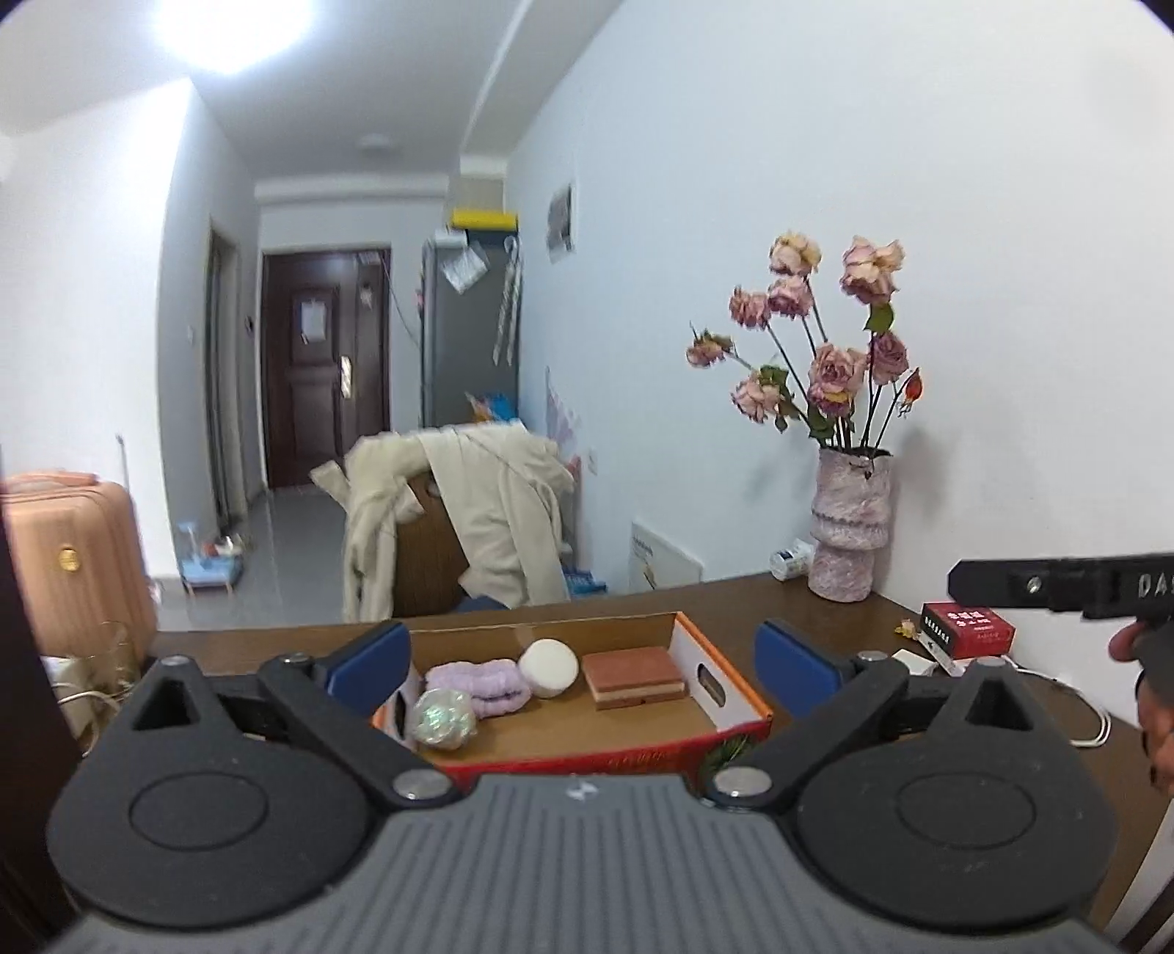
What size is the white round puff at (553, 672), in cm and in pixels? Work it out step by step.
Actual size ≈ 6.2 cm
Edges: (535, 640), (564, 691)
Apparent size = sqrt((564 - 535)^2 + (691 - 640)^2) = 59 px
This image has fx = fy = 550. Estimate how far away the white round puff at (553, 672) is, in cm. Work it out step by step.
Depth = focal length * actual size / apparent size = 550 * 6.2 / 59 = 57.8 cm
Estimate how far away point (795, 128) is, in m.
0.88
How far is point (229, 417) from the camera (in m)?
3.43
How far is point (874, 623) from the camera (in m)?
0.72
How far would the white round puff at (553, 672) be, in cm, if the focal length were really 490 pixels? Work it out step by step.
Depth = focal length * actual size / apparent size = 490 * 6.2 / 59 = 51.5 cm
